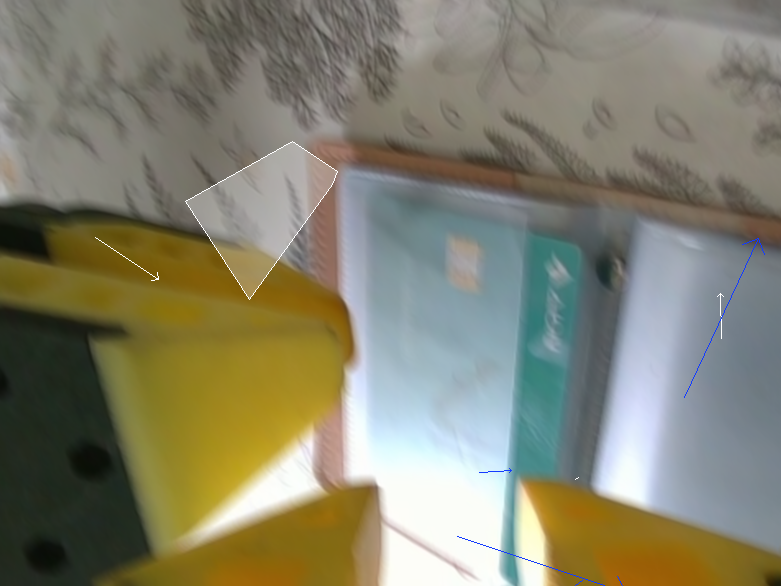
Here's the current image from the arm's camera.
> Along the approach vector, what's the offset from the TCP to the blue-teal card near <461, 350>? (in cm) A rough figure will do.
5 cm more.
